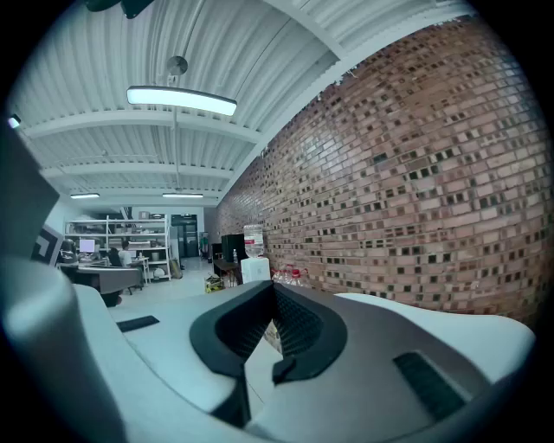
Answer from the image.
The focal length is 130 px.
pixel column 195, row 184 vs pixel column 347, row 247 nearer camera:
Pixel column 347, row 247
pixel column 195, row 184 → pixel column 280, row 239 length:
368 cm
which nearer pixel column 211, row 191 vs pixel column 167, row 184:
Pixel column 167, row 184
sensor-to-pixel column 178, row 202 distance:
407 cm
